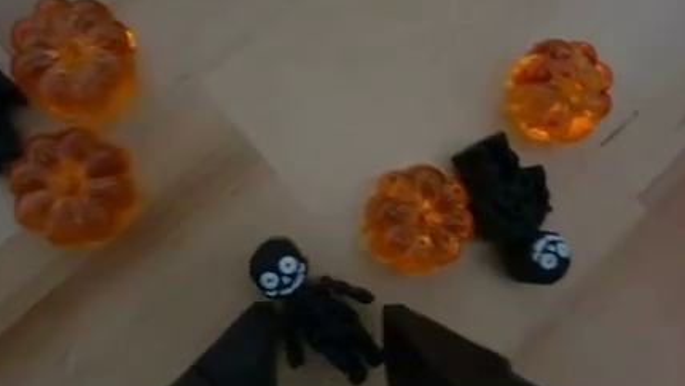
Say whether the orange pumpkin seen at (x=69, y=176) appears up or down from the orange Halloween decoration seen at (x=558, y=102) in the image.
down

Relative to the orange pumpkin, which way is the orange Halloween decoration in the photo: right or left?
right

From this view, does the orange pumpkin appear wider than 1 cm? (Y/N)
Y

Check this for me: is the orange Halloween decoration wider than 4.4 cm? (Y/N)
N

